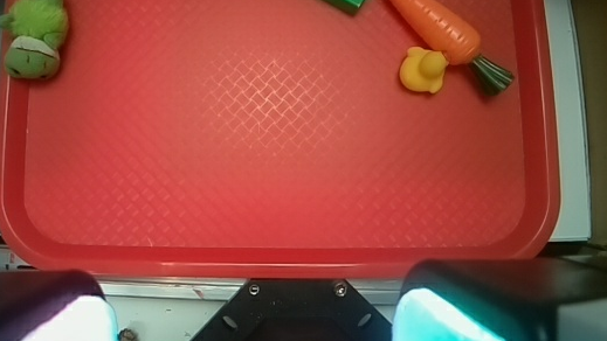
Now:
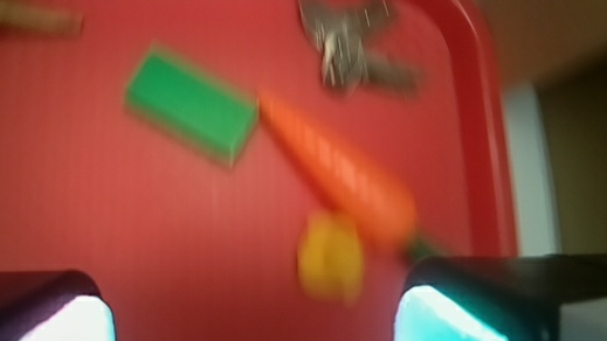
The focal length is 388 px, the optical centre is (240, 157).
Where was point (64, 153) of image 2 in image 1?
[247, 8]
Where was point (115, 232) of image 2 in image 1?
[280, 56]
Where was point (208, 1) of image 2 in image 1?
out of view
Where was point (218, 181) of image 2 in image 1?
[346, 27]
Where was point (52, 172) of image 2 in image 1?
[240, 19]
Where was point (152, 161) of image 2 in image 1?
[303, 14]
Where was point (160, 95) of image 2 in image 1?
out of view
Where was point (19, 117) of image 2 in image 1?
out of view
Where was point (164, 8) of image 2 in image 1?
out of view
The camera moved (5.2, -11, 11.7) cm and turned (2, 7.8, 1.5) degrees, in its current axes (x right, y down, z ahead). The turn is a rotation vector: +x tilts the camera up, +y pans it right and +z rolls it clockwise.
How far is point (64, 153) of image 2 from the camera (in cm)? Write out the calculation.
Match in image 1: (247, 8)
Lens distortion: small
Without the rotation = (247, 8) rotated by (-2, -7.8, -1.5) degrees = (190, 23)
Shift in y = 23 - 153 = -130 px
Pixels from centre = 23 - 157 = -134 px
Depth = (focal length × move down - pixels from centre × move ahead) / shift = (388 × (-11) - (-134) × 11.7) / (-130) = (-4268 - (-1567.8)) / (-130) = -2700.2 / (-130) = 20.8 cm
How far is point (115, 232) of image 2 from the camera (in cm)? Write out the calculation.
Match in image 1: (280, 56)
Lens distortion: small
Without the rotation = (280, 56) rotated by (-2, -7.8, -1.5) degrees = (224, 70)
Shift in y = 70 - 232 = -162 px
Pixels from centre = 70 - 157 = -87 px
Depth = (focal length × move down - pixels from centre × move ahead) / shift = (388 × (-11) - (-87) × 11.7) / (-162) = (-4268 - (-1017.9)) / (-162) = -3250.1 / (-162) = 20.1 cm
